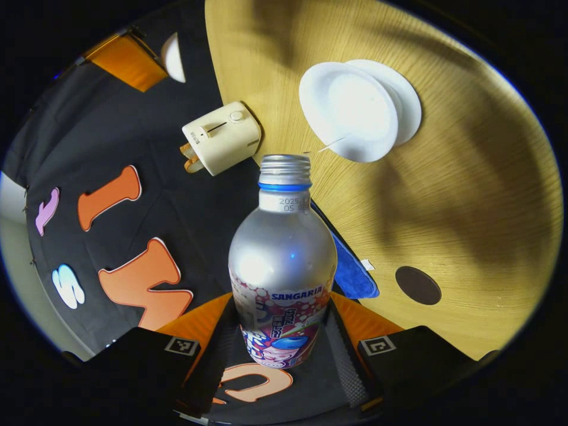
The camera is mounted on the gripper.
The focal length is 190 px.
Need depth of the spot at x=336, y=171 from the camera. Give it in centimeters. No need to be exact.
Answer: 27 cm
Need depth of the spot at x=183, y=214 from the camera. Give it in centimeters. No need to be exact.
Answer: 50 cm
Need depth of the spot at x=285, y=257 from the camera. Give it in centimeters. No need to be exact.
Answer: 9 cm
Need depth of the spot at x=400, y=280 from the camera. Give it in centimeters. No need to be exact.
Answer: 27 cm
